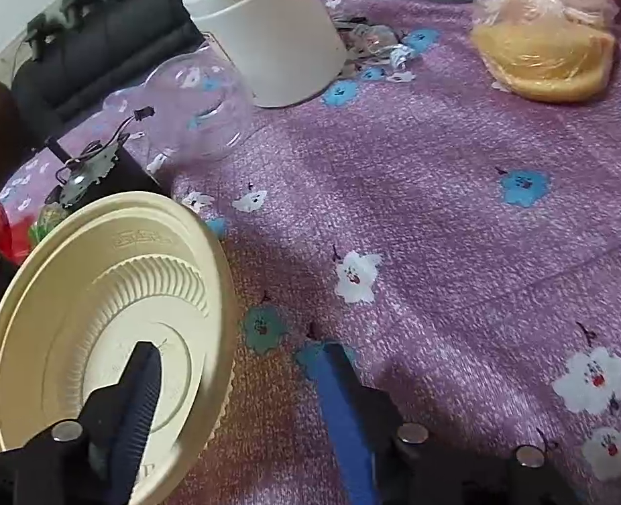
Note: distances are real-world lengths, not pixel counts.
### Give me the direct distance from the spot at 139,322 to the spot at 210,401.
9.9 centimetres

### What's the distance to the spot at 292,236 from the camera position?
19.7 centimetres

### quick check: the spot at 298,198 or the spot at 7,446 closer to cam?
the spot at 7,446

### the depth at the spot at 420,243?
16.5 centimetres

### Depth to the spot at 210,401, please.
11.1 centimetres

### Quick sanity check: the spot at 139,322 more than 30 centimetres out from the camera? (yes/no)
no

